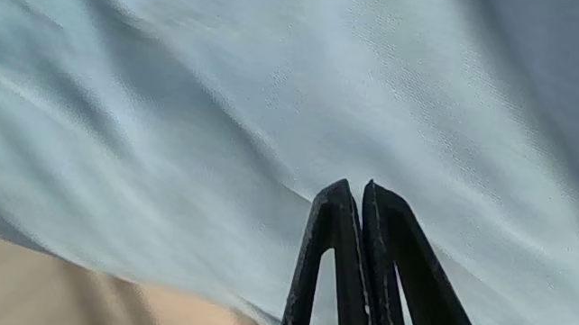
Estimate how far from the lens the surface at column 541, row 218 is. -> Roughly 23.0 cm.
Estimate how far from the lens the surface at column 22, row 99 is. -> Roughly 42.1 cm.
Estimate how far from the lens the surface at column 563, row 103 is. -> Roughly 20.8 cm.
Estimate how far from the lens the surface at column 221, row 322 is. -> Roughly 145.5 cm.
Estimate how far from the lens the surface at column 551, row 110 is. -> Roughly 21.1 cm.
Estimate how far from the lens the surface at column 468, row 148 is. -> Roughly 22.9 cm.
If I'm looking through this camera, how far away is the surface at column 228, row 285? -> 38.2 cm from the camera.
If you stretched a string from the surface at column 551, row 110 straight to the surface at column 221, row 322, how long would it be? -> 134.2 cm
